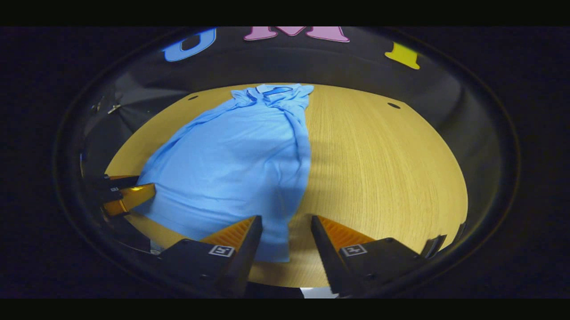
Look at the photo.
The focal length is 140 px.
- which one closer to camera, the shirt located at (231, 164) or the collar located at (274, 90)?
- The shirt
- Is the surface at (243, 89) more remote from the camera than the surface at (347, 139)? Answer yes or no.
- Yes
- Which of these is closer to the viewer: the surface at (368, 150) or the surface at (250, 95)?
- The surface at (368, 150)
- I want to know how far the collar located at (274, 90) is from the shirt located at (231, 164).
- Approx. 289 millimeters
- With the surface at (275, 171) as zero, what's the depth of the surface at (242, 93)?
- Approx. 204 millimeters
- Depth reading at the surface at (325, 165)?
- Approx. 184 millimeters
